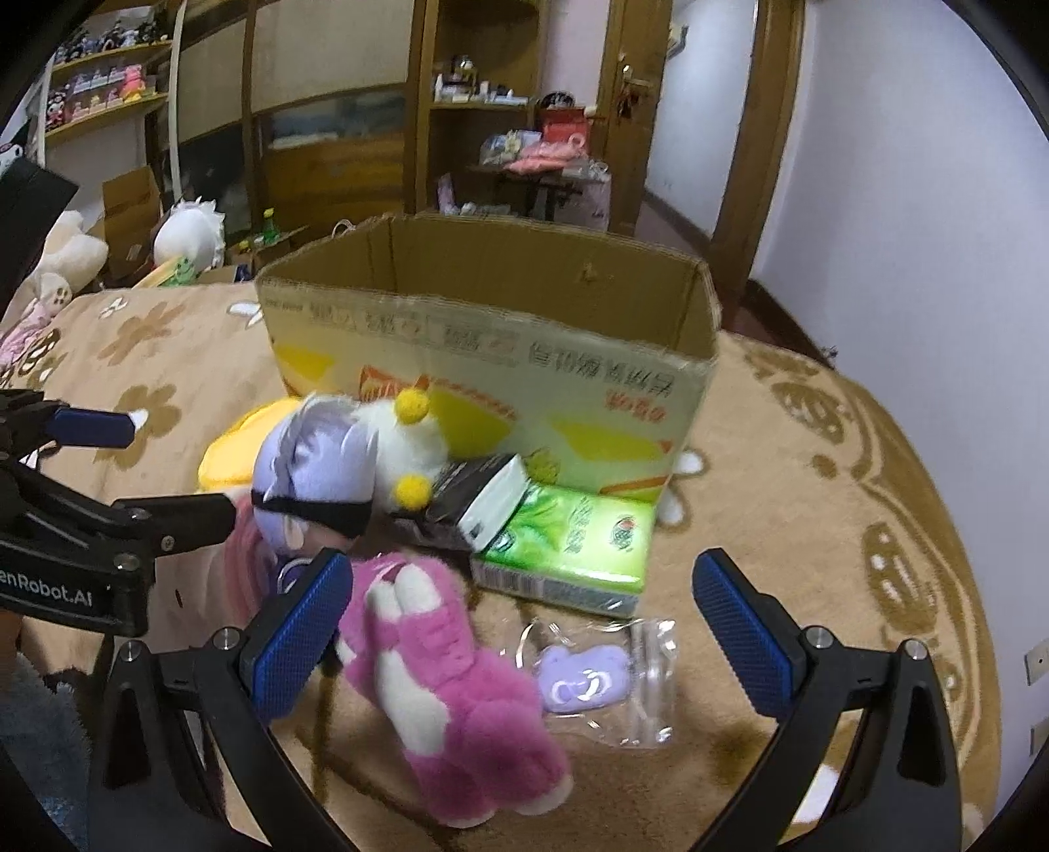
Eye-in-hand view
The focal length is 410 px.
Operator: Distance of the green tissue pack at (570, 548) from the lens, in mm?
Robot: Roughly 163 mm
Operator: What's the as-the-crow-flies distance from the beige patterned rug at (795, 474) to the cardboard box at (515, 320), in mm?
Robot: Roughly 228 mm
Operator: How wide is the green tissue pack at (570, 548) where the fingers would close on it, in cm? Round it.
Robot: Roughly 6 cm
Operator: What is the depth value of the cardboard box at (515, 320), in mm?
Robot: Roughly 147 mm
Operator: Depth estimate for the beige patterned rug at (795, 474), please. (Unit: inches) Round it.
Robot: Roughly 9 in
